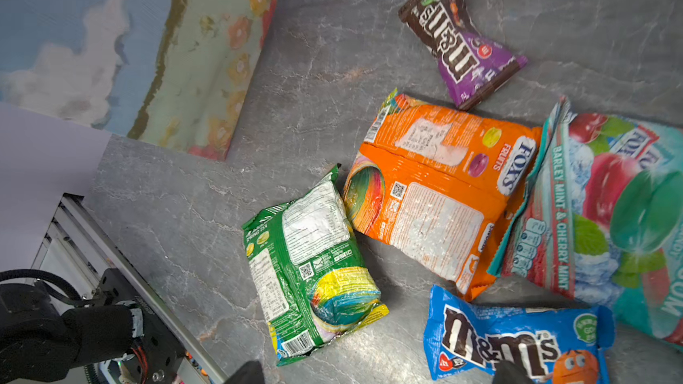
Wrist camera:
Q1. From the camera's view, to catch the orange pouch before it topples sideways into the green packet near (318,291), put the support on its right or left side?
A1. Left

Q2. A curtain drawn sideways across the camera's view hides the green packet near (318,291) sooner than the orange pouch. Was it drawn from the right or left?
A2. Left

